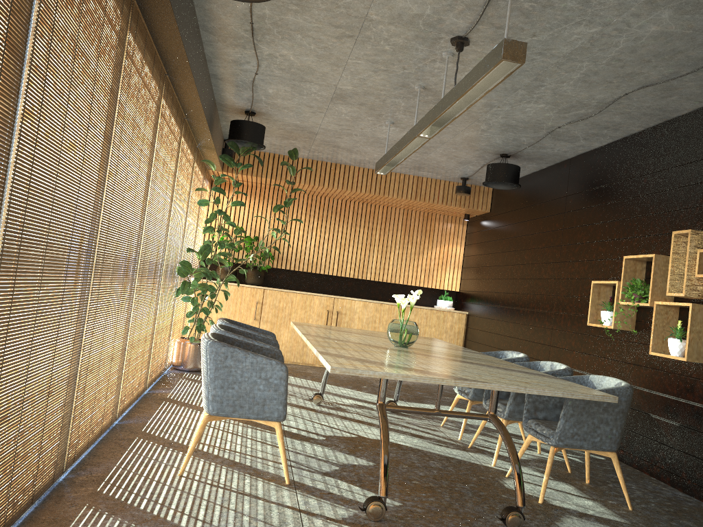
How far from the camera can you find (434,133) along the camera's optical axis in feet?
18.1

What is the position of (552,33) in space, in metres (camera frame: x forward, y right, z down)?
(4.61, 1.52, -1.74)

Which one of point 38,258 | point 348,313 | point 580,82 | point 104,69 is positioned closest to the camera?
point 38,258

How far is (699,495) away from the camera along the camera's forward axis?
5.09 m

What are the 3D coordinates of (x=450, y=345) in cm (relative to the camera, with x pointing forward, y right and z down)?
(661, 108, 89)

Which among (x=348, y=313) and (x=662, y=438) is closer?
(x=662, y=438)

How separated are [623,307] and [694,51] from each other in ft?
8.65

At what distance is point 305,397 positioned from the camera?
7.56 metres

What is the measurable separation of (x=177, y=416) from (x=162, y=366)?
2091 millimetres

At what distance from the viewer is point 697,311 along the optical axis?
5.15 metres

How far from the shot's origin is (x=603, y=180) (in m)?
7.21

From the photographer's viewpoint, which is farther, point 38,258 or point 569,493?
point 569,493

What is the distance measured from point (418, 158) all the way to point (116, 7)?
20.1 feet

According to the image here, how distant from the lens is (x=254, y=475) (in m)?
4.30

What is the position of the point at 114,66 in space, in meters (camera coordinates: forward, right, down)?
(3.69, -1.44, -1.19)

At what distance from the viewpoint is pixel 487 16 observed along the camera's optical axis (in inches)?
175

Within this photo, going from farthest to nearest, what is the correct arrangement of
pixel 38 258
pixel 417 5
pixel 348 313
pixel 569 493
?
pixel 348 313
pixel 569 493
pixel 417 5
pixel 38 258

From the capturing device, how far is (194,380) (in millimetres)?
7787

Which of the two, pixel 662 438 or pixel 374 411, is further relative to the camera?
pixel 374 411

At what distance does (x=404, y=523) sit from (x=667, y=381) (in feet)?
10.8

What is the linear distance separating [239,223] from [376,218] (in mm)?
2555

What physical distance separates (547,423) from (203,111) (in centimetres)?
454

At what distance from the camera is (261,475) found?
432 centimetres
